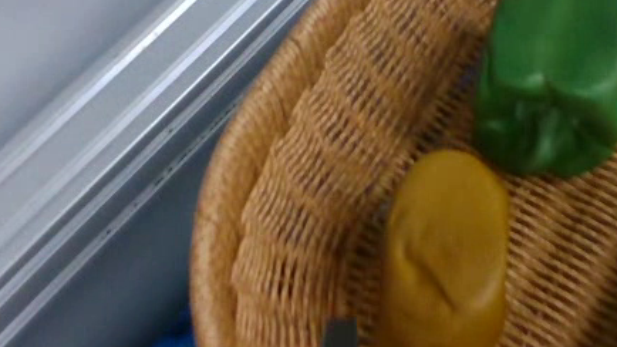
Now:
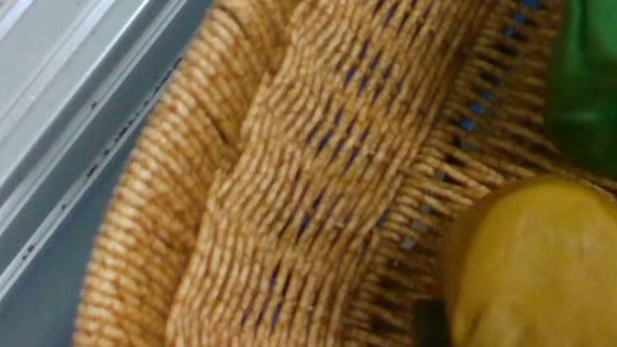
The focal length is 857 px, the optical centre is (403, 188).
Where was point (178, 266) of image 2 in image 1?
[251, 181]
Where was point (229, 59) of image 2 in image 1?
[292, 66]
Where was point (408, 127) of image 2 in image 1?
[389, 135]
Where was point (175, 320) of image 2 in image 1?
[247, 211]
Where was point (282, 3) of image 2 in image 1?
[322, 43]
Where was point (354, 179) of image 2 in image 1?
[353, 163]
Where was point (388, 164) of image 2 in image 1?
[374, 156]
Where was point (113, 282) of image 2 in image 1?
[221, 173]
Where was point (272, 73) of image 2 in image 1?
[312, 83]
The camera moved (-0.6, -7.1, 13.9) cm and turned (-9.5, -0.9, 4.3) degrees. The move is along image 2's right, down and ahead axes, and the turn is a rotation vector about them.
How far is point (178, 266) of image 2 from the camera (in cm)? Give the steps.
In image 1: (251, 181)
Lens distortion: small
Without the rotation = (251, 181) rotated by (9.5, 0.9, -4.3) degrees = (257, 49)
Disparity in y = 49 - 266 = -217 px
Pixels from centre = 49 - 188 = -139 px
Depth = (focal length · move down - pixels from centre · move ahead) / disparity = (857 · (-7.1) - (-139) · 13.9) / (-217) = (-6084.7 - (-1932.1)) / (-217) = -4152.6 / (-217) = 19.1 cm
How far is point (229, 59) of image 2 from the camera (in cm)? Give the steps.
In image 1: (292, 66)
Lens distortion: small
Without the rotation = (292, 66) rotated by (9.5, 0.9, -4.3) degrees = (287, -75)
Disparity in y = -75 - 59 = -134 px
Pixels from centre = -75 - 188 = -263 px
Depth = (focal length · move down - pixels from centre · move ahead) / disparity = (857 · (-7.1) - (-263) · 13.9) / (-134) = (-6084.7 - (-3655.7)) / (-134) = -2429 / (-134) = 18.1 cm
